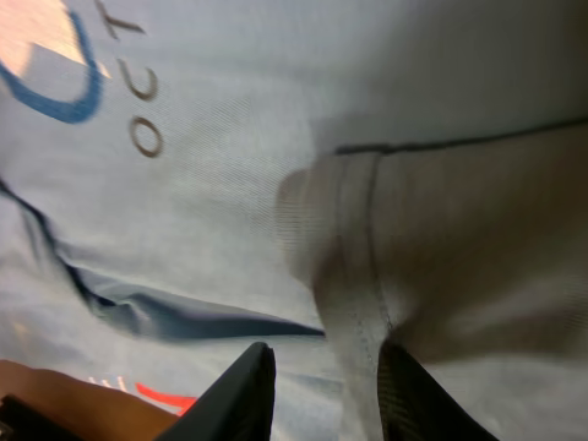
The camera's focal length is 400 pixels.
Range to point (x=466, y=206)? Use mm. No need to be exact.
91
Which sits closer to the camera, point (x=18, y=249) or point (x=426, y=343), in this frame?
point (x=426, y=343)
For this image, is the camera closer to point (x=348, y=357) or not, when compared with point (x=393, y=178)? (yes/no)
No
Hey, which is nearer the camera, point (x=441, y=216) or point (x=69, y=180)?
point (x=441, y=216)
